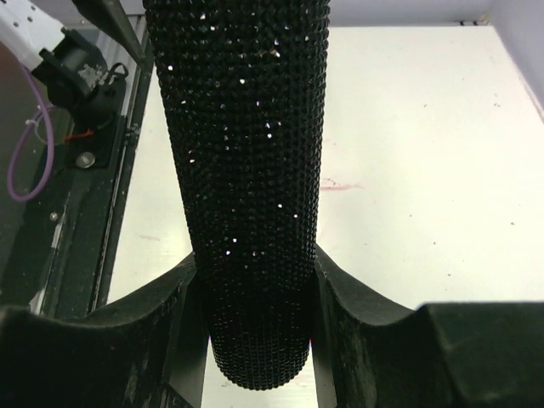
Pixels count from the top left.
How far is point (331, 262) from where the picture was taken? 11.6 cm
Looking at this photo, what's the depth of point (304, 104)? 7.5 cm
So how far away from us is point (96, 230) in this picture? 48.3 cm
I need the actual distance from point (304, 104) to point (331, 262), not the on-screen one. 6.0 cm
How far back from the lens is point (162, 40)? 6.8 cm
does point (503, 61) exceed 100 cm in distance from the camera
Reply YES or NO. NO
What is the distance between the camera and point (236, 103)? 6.9 cm
